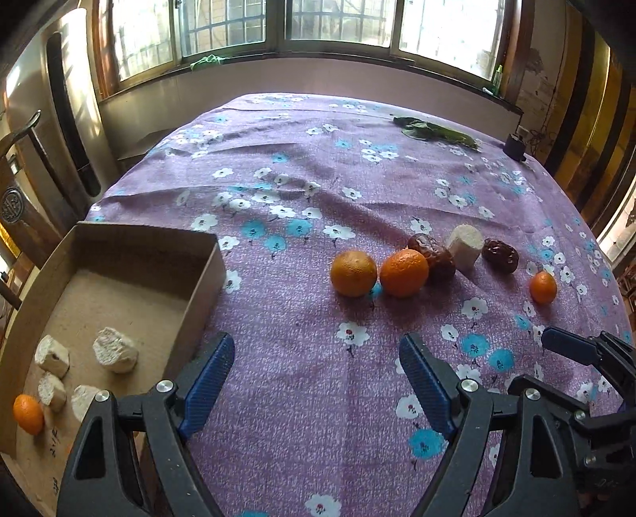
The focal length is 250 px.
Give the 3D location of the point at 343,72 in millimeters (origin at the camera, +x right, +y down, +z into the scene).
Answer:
(125, -943, 897)

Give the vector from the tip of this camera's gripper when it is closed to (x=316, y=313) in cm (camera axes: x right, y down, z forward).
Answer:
(-0.1, -0.4, 3.5)

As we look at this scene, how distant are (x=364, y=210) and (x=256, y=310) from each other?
0.130 m

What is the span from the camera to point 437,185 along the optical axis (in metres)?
0.274

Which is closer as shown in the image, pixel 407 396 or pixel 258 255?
pixel 407 396

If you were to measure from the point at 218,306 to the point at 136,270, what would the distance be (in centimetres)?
9.3

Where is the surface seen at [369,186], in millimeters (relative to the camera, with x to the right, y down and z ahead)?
(58, -91, 258)

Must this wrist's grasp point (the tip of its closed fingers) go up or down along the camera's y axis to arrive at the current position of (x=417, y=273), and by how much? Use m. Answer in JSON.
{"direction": "up", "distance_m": 0.031}

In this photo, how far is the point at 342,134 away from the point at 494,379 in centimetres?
38.5

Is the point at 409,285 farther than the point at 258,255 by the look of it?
No

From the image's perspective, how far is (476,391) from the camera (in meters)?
0.064

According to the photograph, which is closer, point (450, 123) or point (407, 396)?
point (407, 396)

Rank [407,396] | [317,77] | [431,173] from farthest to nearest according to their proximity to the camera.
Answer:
[317,77] > [431,173] > [407,396]

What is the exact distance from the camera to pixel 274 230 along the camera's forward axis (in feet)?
0.691

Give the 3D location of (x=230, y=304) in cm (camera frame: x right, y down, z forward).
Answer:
(-6.3, 2.6, 16.7)

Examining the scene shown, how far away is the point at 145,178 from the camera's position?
0.264 m

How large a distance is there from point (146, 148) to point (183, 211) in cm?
129.9

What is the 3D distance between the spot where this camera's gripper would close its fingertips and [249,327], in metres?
0.053

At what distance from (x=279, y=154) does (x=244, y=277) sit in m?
0.200

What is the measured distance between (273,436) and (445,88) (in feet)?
4.557

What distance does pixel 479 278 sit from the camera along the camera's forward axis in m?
0.187

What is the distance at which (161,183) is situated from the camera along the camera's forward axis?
25.9 centimetres

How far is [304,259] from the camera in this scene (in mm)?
195

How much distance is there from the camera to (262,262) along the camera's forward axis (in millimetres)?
191

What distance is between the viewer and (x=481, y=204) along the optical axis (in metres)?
0.261

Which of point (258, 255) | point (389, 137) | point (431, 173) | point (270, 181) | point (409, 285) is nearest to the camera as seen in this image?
point (409, 285)

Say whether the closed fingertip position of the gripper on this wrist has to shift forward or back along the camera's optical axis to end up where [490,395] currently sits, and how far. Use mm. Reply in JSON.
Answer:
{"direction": "back", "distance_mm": 70}
